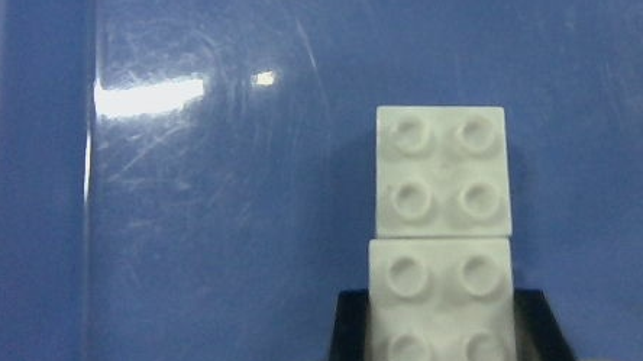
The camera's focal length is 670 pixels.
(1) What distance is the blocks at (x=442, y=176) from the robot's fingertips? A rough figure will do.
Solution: 4 cm from the fingertips.
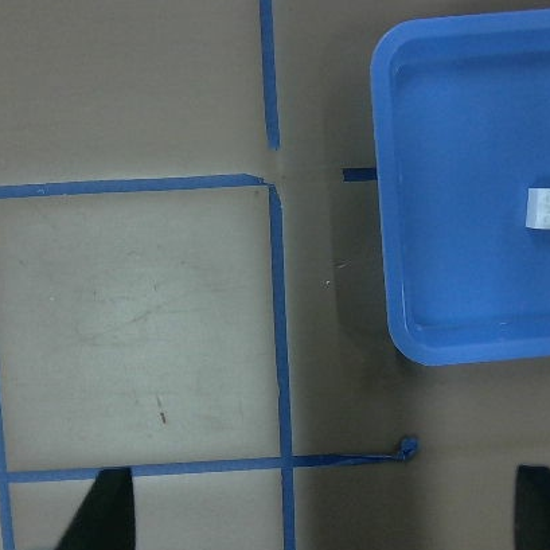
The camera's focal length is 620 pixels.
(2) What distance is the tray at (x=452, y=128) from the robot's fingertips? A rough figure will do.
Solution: 40 cm from the fingertips.
